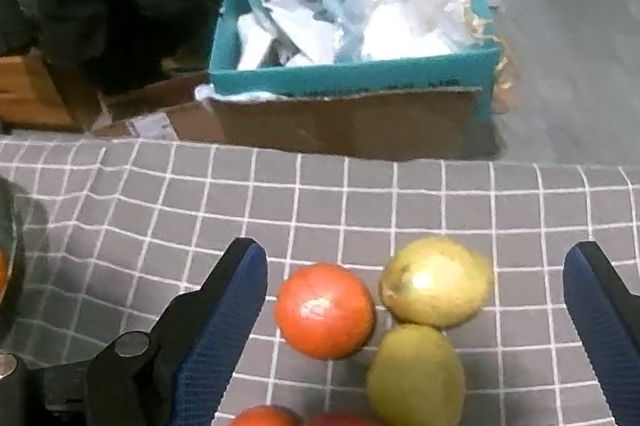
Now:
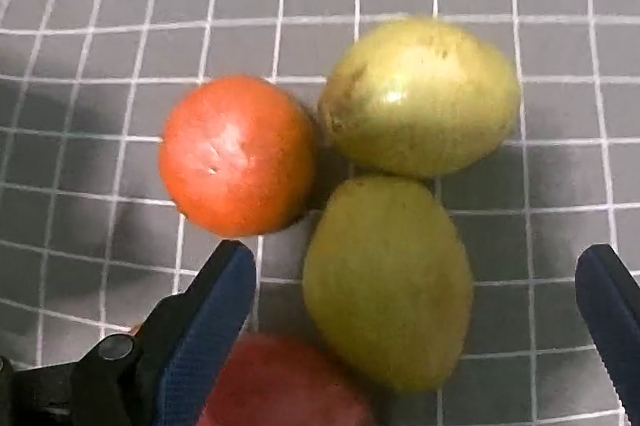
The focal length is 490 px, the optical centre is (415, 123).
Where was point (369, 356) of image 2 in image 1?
[407, 419]
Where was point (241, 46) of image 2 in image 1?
[317, 242]
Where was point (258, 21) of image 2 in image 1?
[328, 227]
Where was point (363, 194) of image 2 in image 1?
[405, 332]
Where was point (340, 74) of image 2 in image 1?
[394, 268]
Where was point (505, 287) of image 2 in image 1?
[485, 394]
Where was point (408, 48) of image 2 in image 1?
[432, 255]
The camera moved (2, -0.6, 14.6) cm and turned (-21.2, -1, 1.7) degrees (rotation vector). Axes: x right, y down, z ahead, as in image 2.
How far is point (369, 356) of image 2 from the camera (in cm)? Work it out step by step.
Same point in image 1: (407, 419)
Lens distortion: too large to triangulate
Depth ~ 15.1 cm
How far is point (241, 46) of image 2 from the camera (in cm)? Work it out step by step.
Same point in image 1: (317, 242)
Lens distortion: too large to triangulate
Depth ~ 24.3 cm
